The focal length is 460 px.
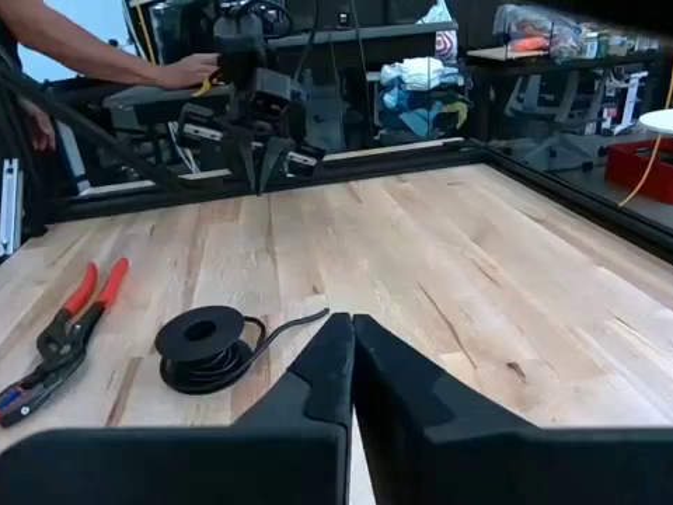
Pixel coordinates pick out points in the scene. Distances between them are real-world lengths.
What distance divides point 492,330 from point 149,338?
0.29m

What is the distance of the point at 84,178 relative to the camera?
780 millimetres

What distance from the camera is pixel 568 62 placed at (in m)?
2.15

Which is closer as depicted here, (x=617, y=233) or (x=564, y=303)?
(x=564, y=303)

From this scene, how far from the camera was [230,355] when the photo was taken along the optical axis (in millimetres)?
340

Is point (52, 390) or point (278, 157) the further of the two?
point (278, 157)

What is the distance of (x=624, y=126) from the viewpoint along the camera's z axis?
347.1 centimetres

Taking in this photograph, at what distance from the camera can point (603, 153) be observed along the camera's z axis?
3.34 metres

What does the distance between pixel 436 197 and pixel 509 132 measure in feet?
10.64

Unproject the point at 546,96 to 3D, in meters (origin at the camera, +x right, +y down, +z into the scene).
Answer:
(1.460, -1.093, 3.244)

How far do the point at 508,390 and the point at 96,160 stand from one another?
2.410 feet

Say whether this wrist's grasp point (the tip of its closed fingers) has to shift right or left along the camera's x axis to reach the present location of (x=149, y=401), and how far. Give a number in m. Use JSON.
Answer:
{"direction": "left", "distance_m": 0.141}

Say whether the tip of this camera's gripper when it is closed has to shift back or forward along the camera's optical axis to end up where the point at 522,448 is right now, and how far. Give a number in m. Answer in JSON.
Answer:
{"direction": "back", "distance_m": 0.073}

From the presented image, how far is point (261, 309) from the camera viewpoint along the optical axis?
42.3 centimetres

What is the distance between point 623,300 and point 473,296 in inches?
4.69

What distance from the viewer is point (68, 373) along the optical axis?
1.123ft

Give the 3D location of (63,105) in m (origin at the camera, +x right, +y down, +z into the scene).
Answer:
(-0.401, -0.215, 0.639)

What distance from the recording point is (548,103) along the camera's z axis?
3.24 meters

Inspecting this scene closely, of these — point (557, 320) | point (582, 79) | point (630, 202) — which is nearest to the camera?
point (557, 320)

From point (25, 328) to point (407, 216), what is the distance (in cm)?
44.5

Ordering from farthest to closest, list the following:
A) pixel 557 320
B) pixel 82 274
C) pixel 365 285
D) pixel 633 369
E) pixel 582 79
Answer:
pixel 582 79
pixel 82 274
pixel 365 285
pixel 557 320
pixel 633 369

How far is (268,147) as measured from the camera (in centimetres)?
53.3

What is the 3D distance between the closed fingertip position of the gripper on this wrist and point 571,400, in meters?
0.25

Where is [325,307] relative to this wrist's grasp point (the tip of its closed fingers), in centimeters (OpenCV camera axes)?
(-1.4, 3.2, 30.6)

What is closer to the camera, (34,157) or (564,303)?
(564,303)

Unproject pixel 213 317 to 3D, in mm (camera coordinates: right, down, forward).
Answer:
(-98, 52, 356)

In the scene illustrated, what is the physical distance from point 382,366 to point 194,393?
0.29 metres
